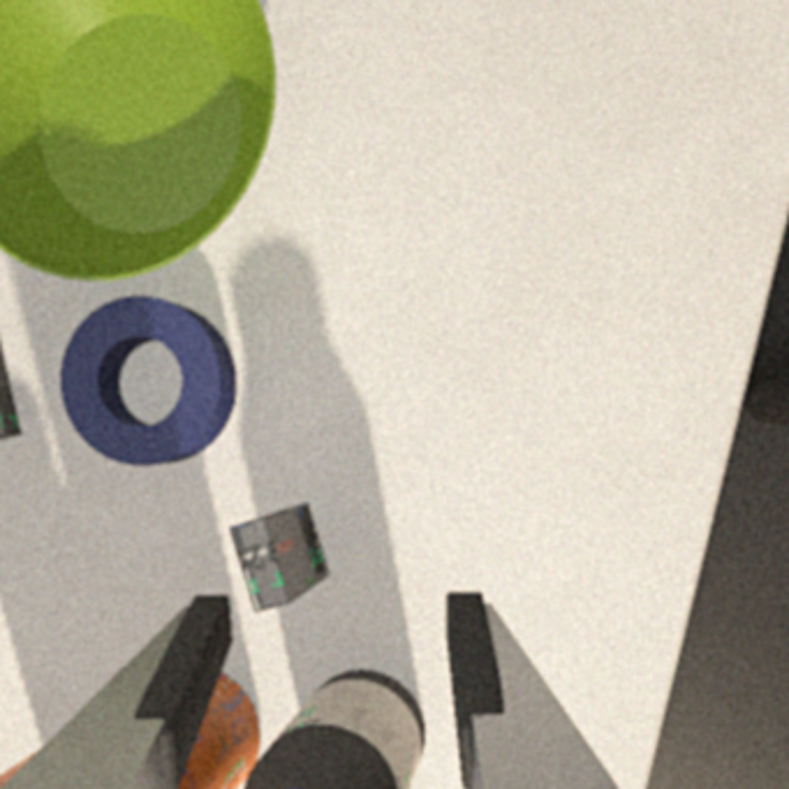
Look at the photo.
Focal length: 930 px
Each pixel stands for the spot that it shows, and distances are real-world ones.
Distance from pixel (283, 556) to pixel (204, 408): 6.8 cm
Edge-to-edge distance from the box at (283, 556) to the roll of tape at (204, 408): 3.5 cm
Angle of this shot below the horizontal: 81 deg
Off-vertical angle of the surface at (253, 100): 35 deg
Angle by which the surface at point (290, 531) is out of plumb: 0 deg
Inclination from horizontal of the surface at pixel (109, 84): 0 deg
